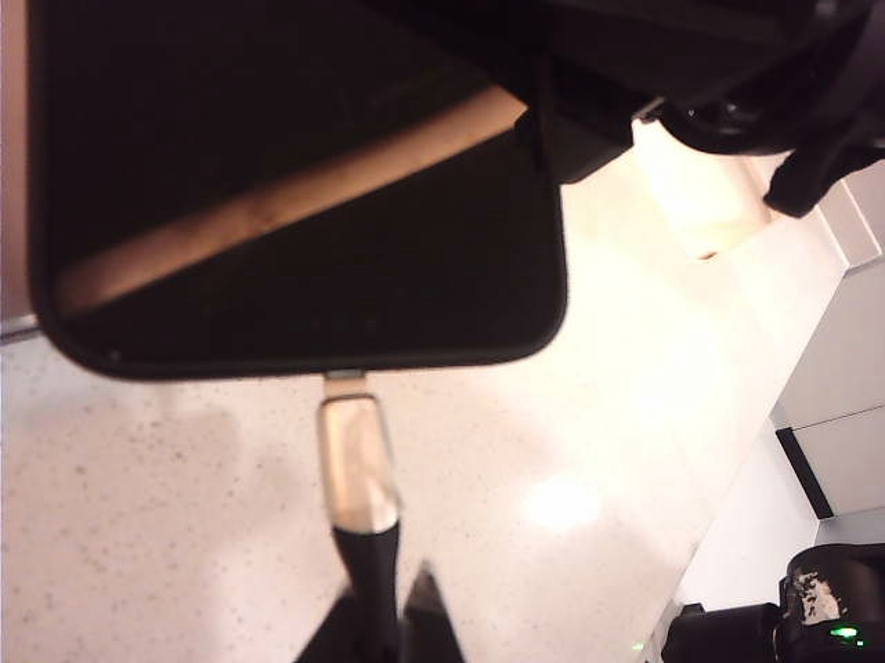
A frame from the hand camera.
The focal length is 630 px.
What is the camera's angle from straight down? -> 50 degrees
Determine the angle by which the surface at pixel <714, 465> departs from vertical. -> 90 degrees
